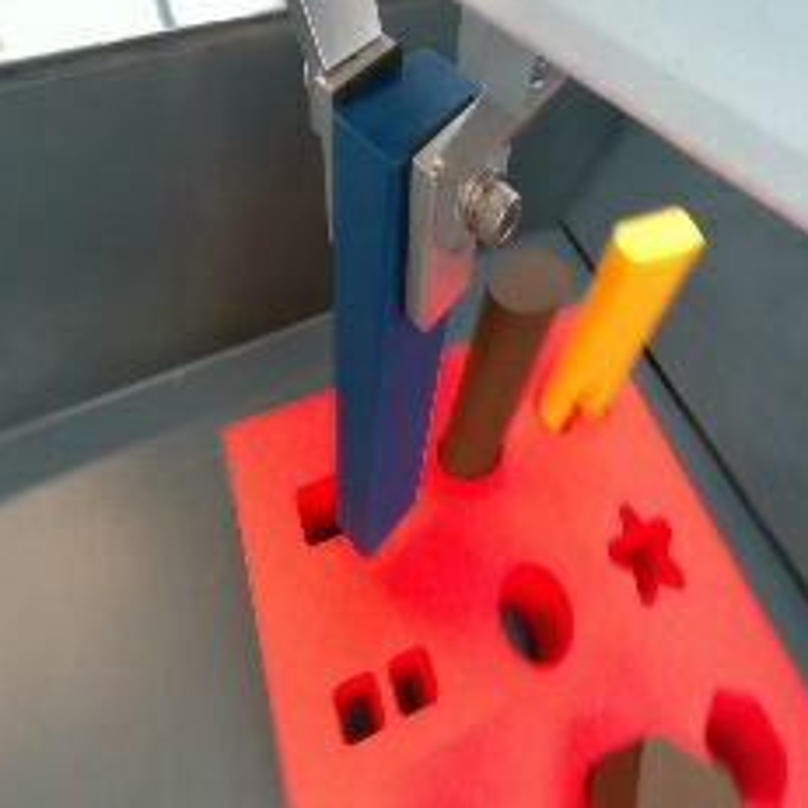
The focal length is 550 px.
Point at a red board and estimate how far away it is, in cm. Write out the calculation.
Location: (397, 680)
Edges: (259, 638), (727, 556)
Size in the image = sqrt((727 - 259)**2 + (638 - 556)**2) = 475 px
Actual size ~ 23.3 cm
Depth = focal length * actual size / size in the image = 550 * 23.3 / 475 = 27.0 cm
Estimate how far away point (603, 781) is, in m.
0.21
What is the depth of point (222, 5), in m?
0.35
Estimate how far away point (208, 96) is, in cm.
29.0
